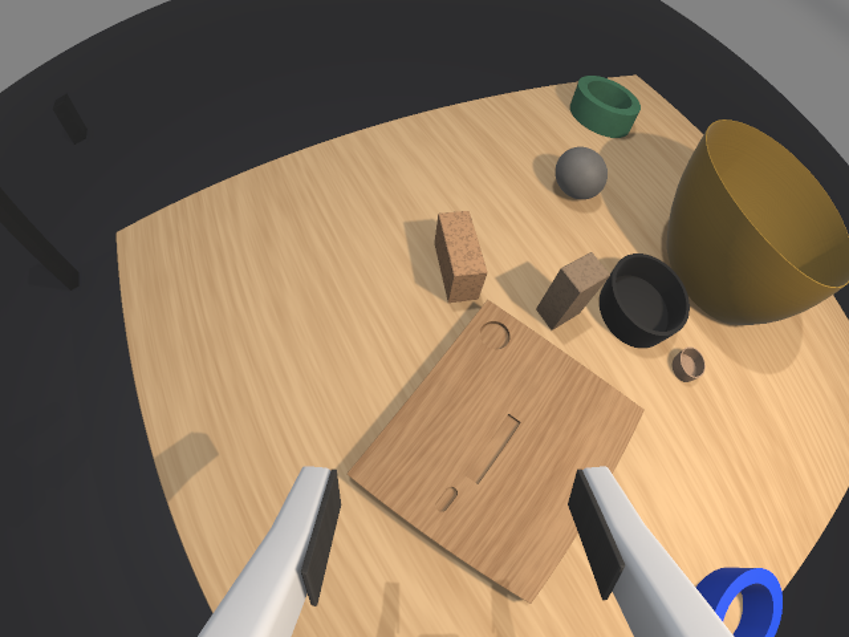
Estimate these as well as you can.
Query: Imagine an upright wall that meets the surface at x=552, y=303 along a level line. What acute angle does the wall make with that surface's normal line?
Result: 90 deg
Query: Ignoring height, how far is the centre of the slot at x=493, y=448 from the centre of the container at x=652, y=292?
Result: 0.231 metres
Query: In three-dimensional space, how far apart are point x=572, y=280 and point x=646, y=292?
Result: 0.154 metres
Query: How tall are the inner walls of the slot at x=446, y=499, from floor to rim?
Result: 0.005 metres
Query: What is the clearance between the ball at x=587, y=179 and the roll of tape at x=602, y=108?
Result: 0.120 metres
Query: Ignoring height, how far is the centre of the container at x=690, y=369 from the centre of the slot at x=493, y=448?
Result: 0.243 metres
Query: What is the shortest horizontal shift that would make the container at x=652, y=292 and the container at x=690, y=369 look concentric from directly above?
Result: 0.087 metres
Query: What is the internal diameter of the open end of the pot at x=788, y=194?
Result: 0.236 metres
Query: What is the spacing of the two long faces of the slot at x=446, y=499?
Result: 0.010 metres
